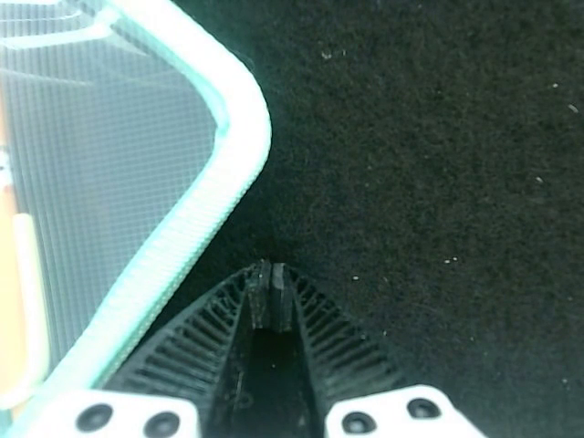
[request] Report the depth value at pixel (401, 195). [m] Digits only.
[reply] 0.137
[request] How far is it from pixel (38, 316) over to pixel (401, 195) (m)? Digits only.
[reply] 0.129
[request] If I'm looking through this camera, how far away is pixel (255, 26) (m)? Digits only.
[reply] 0.135
